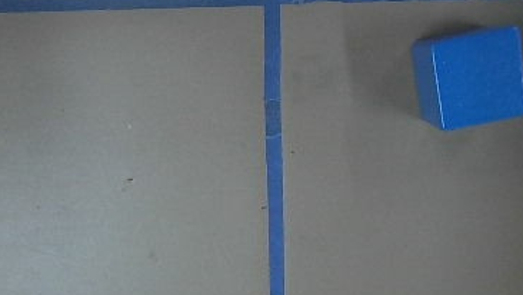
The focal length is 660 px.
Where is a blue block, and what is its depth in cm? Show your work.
Position in the image: (472, 72)
Edge pixels: (464, 35), (478, 123)
Apparent span = sqrt((478 - 464)^2 + (123 - 35)^2) = 89 px
Real span: about 4.8 cm
Depth = focal length * real span / apparent span = 660 * 4.8 / 89 = 35.6 cm
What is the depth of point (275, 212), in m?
0.436
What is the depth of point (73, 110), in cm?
41.6
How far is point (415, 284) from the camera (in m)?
0.452
